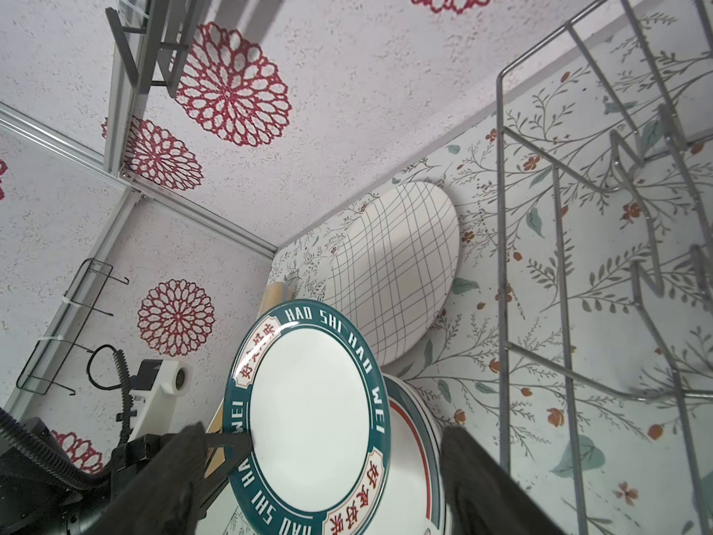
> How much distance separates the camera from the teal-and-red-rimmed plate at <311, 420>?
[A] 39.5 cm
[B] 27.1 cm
[B]
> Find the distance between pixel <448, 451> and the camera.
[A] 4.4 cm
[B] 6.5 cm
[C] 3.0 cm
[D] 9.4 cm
[D]
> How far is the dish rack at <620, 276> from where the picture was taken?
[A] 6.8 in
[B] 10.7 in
[B]
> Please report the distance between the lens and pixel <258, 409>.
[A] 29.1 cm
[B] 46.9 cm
[A]
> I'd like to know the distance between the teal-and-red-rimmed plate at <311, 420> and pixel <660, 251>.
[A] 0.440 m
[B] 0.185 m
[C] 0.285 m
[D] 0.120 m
[C]
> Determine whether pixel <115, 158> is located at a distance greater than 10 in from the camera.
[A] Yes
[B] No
[A]
